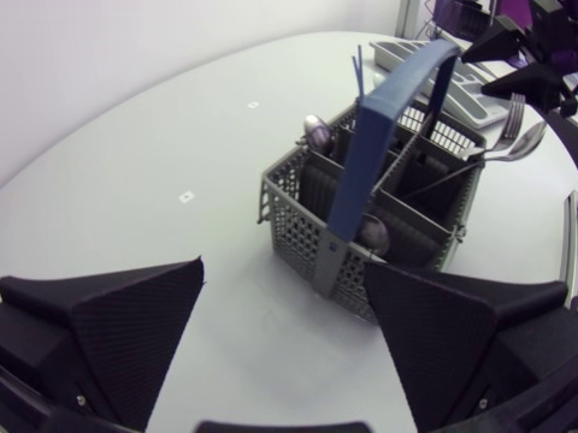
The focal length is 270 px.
(1) Which is closer to the camera if you compare the surface at column 500, row 173 and the surface at column 344, row 61?
Solution: surface at column 500, row 173
(2) How far does the surface at column 62, row 271 lie from the point of view of this shot, in inches?
Solution: 10.5
(3) How far from the surface at column 158, row 353 is the surface at column 344, row 61, in inches?
Solution: 28.2
(4) Between the surface at column 158, row 353 and the surface at column 52, row 215, which is nearer the lens?
Solution: surface at column 158, row 353
(5) how far away is the surface at column 261, row 310 from the camera in this shot
In inches, please.
Solution: 10.3
(6) What's the distance from my viewpoint to the surface at column 200, row 125, in inches?
Solution: 17.1
(7) Tell me the distance between the surface at column 52, row 215 and the surface at column 62, row 271. In inches, please.
Solution: 4.6
(8) Not the pixel distance, the real one: how far is the surface at column 200, row 125 from the surface at column 261, row 310, in inches?
Solution: 13.0
